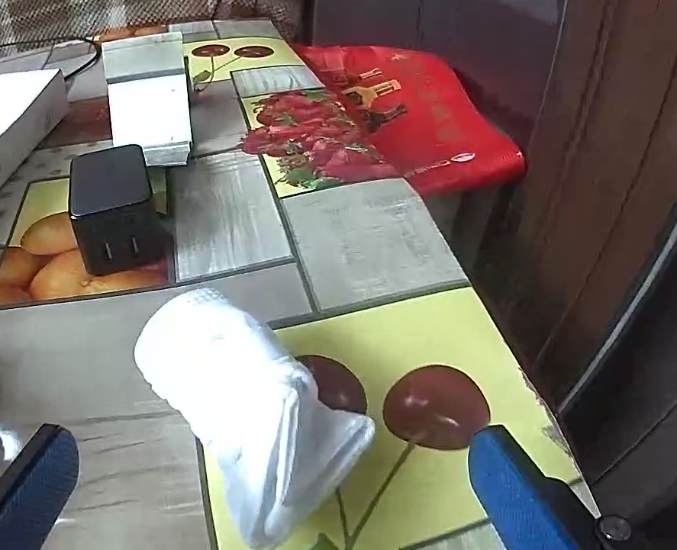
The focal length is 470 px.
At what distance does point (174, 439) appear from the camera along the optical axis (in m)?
0.139

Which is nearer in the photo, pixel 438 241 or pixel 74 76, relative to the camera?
pixel 438 241

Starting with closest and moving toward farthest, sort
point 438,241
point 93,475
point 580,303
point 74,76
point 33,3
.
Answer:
1. point 93,475
2. point 438,241
3. point 580,303
4. point 74,76
5. point 33,3

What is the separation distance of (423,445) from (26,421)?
137 millimetres

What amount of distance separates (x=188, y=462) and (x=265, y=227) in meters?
0.118

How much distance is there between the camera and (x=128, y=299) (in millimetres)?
184

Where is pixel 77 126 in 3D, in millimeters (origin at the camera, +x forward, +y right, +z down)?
(298, -190, -113)

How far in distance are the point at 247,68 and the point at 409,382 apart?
32.6cm

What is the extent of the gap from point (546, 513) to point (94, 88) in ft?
1.399

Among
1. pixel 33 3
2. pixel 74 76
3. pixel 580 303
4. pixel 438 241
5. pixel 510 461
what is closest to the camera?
pixel 510 461

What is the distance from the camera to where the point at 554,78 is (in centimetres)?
41.1

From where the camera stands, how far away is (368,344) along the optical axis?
0.567ft

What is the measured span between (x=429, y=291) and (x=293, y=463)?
4.28 inches

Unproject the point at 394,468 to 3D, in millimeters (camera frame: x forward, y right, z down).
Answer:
(136, 18, 59)

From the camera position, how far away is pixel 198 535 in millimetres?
115

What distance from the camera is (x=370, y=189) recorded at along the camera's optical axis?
0.236m

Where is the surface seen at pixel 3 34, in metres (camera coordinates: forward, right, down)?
(0.486, -0.467, -0.359)

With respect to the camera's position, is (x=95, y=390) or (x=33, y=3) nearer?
(x=95, y=390)

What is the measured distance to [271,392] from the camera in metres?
0.107

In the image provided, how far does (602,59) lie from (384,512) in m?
0.261

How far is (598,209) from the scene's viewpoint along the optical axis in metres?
0.253

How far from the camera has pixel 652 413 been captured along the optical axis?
12.84 inches
